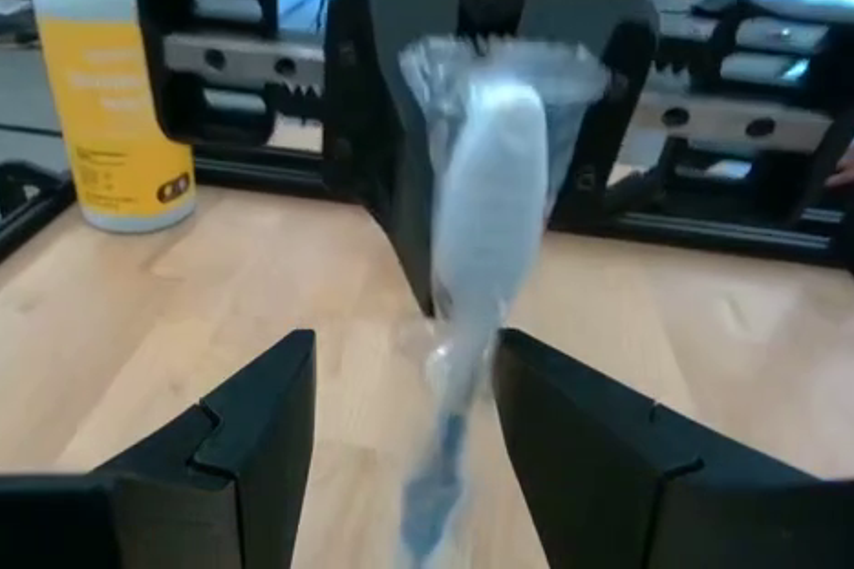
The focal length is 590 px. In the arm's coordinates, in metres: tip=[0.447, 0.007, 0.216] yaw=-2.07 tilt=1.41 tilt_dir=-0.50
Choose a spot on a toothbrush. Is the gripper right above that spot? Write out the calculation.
Toothbrush: pixel (476, 224)
Spot straight below the gripper: (401, 348)
Gap right in the picture ~ 0.008 m
Gap up in the picture ~ -0.006 m (measured parallel to the ground, though from here the point appears above the landing spot)
Picture right, in the arm's axes = (cos(yaw), sin(yaw)) = (cos(-2.07), sin(-2.07)) = (-0.479, -0.878)
Picture up, in the arm's axes = (-sin(yaw), cos(yaw)) = (0.878, -0.479)
Move = gap right * picture right + gap up * picture up = 0.008 * (-0.479, -0.878) + (-0.006) * (0.878, -0.479) = (-0.009, -0.004) m
Goal = tip + move = (0.447, 0.007) + (-0.009, -0.004) = (0.438, 0.003) m
Distance to move = sqrt((-0.009)**2 + (-0.004)**2) = 0.010 m
Lined up (within 0.02 m)? 0.010 < 0.02, so yes
